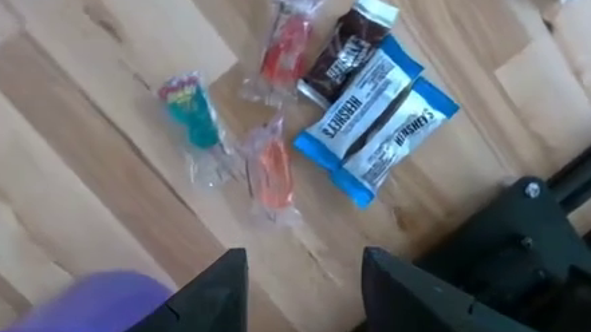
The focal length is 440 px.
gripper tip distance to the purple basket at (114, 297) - 0.183 metres
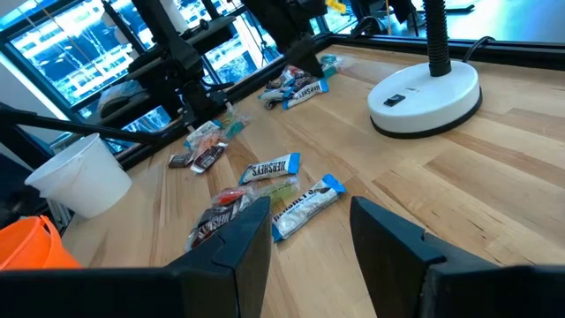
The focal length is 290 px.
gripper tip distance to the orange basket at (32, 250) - 0.314 metres
